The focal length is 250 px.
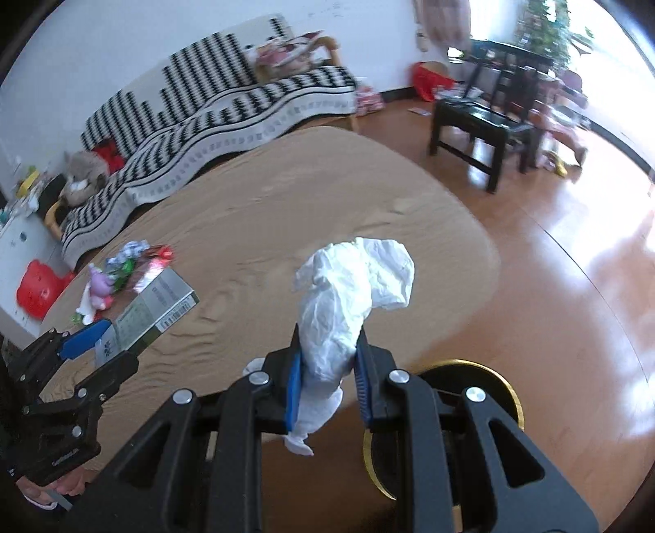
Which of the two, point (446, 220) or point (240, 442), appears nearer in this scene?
point (240, 442)

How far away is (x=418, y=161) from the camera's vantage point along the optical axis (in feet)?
3.554

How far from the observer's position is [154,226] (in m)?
0.424

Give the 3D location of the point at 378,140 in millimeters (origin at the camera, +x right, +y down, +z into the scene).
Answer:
(287, -727, 1278)

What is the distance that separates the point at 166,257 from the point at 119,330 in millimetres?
217

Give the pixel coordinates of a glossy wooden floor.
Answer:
[573, 263]

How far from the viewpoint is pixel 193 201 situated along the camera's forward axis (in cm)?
43.0

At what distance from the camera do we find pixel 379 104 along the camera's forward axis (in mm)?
1549

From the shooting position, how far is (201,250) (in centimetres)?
33.0

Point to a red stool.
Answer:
(39, 293)

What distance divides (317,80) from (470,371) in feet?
3.548

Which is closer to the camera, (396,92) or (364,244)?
(364,244)

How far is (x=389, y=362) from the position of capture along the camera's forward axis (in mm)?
86

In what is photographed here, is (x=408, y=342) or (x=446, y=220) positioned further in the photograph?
(x=446, y=220)

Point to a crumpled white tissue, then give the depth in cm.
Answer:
(351, 295), 10.1 cm

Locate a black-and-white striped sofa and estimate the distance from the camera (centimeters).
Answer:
(213, 119), 78.8 centimeters

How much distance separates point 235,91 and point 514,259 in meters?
1.529

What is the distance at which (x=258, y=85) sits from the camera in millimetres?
1078

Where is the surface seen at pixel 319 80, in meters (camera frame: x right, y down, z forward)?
(-0.037, -0.767, 0.814)

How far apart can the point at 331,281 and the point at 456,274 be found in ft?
0.553

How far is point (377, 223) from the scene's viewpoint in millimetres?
279
